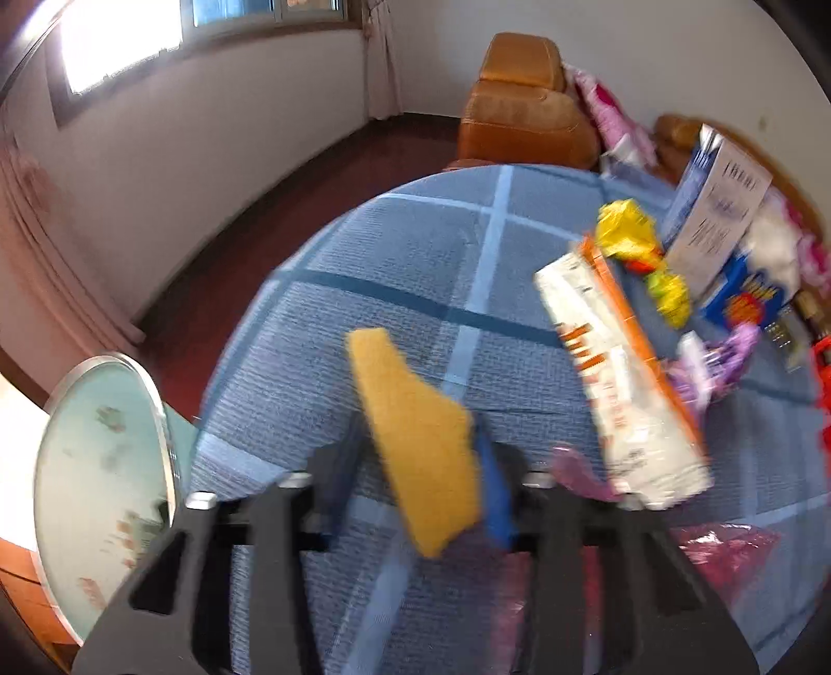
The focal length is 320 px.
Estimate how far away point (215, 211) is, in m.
1.050
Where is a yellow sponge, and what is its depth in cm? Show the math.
Location: (415, 436)
Edges: (377, 450), (468, 415)
Size in pixels = √((468 − 377)² + (450 − 415)²) = 97 px
Actual size ≈ 3.4 cm
Depth = focal length × actual size ÷ size in pixels = 320 × 3.4 ÷ 97 = 11.2 cm
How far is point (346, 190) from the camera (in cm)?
149.7
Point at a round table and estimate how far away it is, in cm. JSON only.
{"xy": [415, 249], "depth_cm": 19.3}
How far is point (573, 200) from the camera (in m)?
0.248
